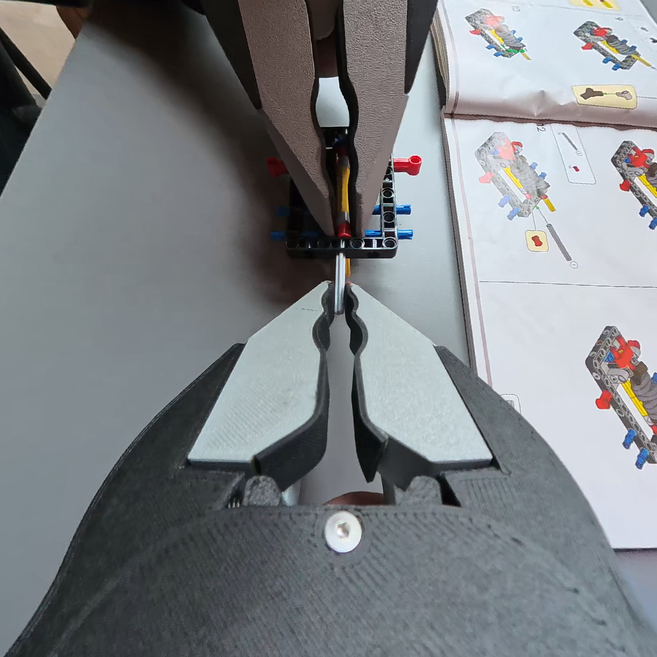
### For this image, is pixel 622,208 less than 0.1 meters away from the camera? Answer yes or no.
No

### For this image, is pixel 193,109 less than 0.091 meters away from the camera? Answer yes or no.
No

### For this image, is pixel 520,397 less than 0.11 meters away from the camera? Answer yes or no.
No

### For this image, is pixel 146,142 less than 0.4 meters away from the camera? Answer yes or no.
Yes

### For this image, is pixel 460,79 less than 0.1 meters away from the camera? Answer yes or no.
No

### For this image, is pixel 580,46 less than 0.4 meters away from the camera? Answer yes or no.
Yes

